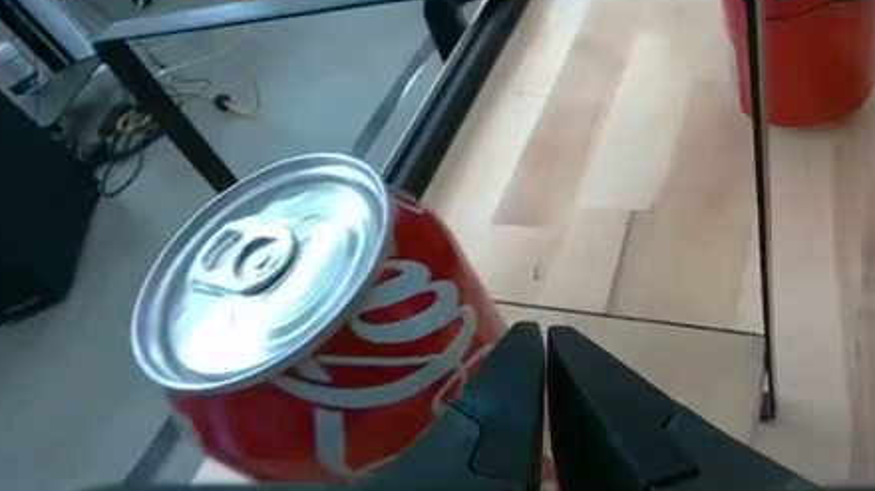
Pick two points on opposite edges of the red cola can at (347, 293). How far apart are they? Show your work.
True size ≈ 5.8 cm
Edges: (187, 421), (439, 220)
Apparent size = √((439 − 187)² + (421 − 220)²) = 322 px
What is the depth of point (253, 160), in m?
2.079
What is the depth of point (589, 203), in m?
0.330
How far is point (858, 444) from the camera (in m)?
0.217
